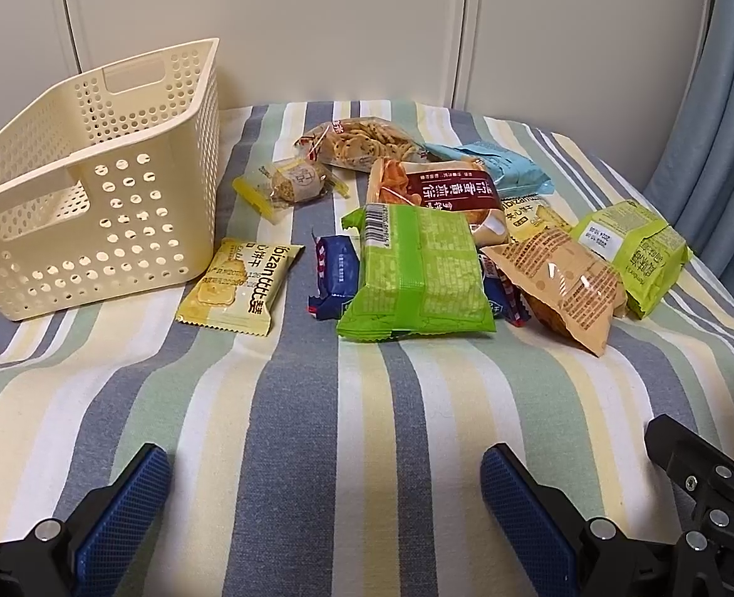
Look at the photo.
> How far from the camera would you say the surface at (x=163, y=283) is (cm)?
20.6 cm.
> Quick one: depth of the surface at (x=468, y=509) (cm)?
10.2 cm.
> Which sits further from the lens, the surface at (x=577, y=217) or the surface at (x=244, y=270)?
The surface at (x=577, y=217).
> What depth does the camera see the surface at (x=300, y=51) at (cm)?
37.0 cm.
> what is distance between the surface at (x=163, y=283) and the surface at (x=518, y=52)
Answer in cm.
48.3 cm.
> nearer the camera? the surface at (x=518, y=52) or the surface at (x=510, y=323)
The surface at (x=510, y=323).
